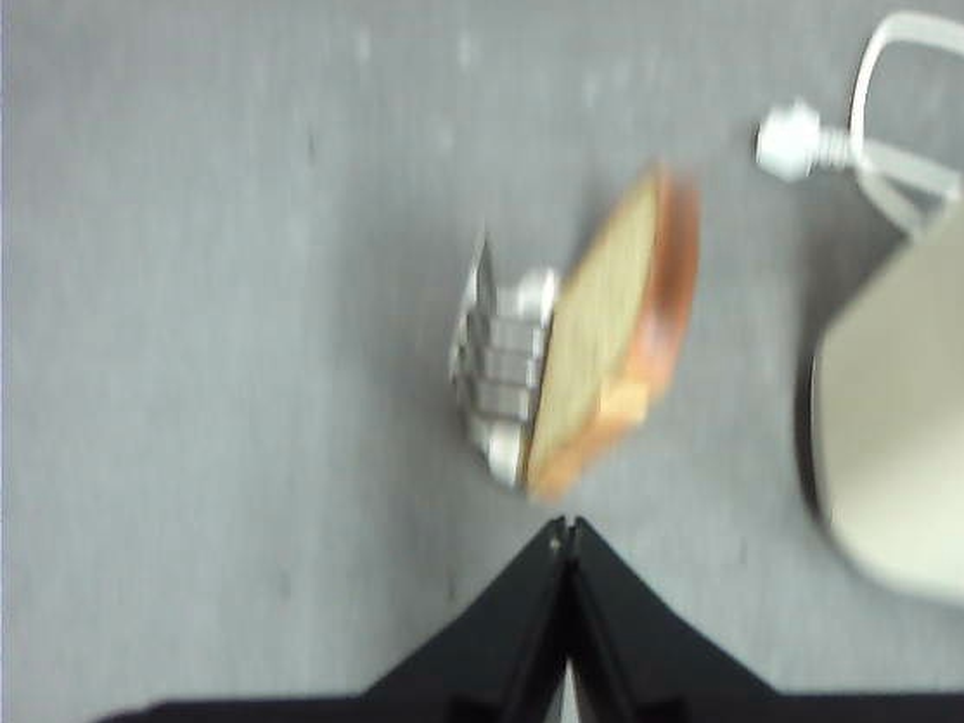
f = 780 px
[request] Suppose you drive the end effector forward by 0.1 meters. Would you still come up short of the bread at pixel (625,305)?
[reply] Yes.
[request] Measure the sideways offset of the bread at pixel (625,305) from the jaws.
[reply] 0.022 meters right.
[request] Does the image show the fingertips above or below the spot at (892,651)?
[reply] Above.
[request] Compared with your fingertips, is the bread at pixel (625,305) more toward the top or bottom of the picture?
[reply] Top.
